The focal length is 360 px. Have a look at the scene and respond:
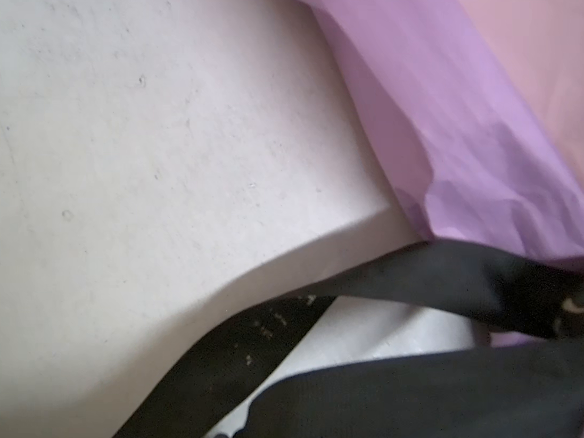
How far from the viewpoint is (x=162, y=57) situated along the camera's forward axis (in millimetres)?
129

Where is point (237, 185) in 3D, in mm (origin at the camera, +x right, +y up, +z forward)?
(-20, 11, 125)

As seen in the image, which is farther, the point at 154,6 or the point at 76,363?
the point at 154,6

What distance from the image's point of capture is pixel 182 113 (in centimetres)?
12.5

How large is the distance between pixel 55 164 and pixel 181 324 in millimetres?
64

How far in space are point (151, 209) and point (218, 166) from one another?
27 mm

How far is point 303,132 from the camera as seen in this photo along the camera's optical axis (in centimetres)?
13.8

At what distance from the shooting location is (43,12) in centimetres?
11.9

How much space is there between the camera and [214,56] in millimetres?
135

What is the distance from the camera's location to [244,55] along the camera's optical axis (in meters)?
0.139

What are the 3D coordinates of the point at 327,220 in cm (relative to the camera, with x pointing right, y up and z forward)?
(1.1, -0.1, 13.1)

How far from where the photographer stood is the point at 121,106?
11.9cm

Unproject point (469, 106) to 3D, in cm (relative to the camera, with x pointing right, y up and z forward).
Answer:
(4.1, 2.5, 9.6)

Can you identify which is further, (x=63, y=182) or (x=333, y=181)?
(x=333, y=181)

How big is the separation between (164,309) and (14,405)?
0.161ft

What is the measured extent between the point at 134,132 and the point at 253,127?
42 millimetres

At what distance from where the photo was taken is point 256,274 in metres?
0.120

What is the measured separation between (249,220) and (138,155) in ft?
0.141

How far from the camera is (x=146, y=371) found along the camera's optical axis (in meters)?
0.102

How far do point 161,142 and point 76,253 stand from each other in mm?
45
